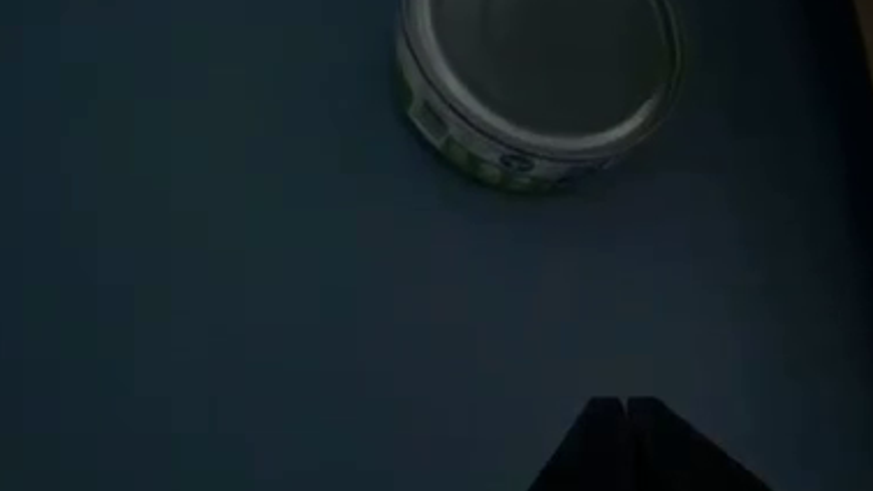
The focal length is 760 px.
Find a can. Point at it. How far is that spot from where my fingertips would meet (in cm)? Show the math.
Where the fingertips would meet: pixel (618, 426), depth ≈ 10.9 cm
Can: pixel (538, 28), depth ≈ 21.9 cm
Ahead = object depth − fingertip depth = 21.9 − 10.9 = 11.0 cm
Right of the fingertips ≈ -1.3 cm
Down from the fingertips ≈ -9.7 cm
Straight-line distance = √(ahead² + right² + down²) = √(11.0² + (-1.3)² + (-9.7)²) = 14.7 cm
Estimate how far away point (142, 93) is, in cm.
20.8
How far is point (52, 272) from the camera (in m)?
0.190
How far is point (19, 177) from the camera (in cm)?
19.3
